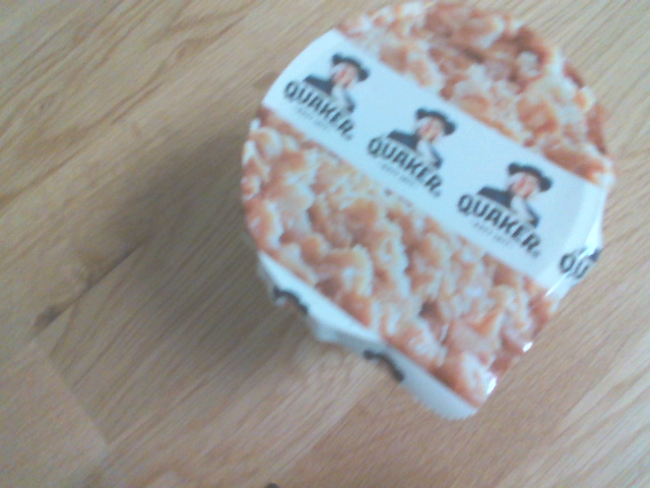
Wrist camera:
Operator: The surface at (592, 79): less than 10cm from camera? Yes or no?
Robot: no
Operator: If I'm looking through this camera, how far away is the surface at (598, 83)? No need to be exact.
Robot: Somewhere near 23cm.
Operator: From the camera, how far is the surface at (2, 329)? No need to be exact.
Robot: Close to 24cm.
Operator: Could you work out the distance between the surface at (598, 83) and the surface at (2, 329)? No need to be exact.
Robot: My estimate is 25cm.
